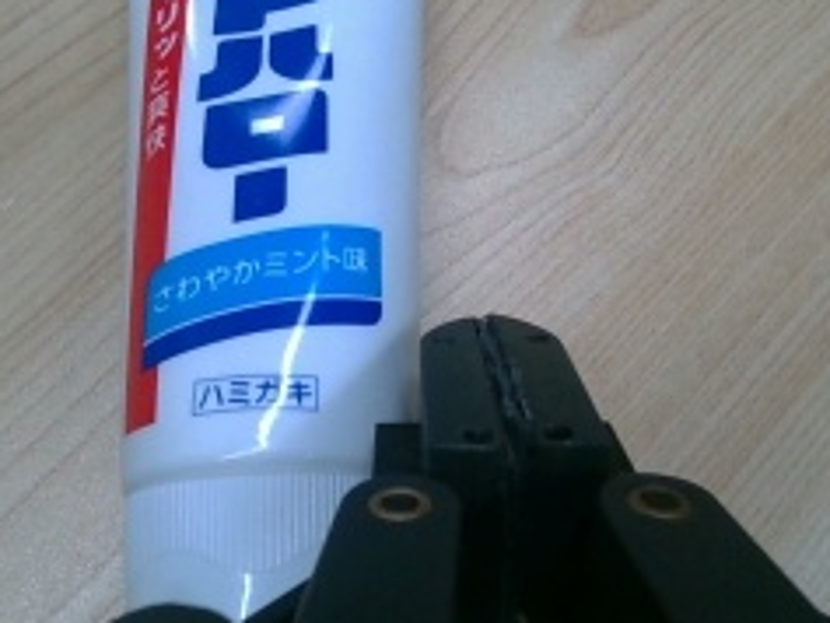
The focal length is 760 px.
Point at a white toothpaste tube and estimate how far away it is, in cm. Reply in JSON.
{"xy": [274, 5], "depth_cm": 11.7}
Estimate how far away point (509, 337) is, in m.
0.096
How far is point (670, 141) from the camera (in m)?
0.147
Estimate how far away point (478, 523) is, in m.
0.077
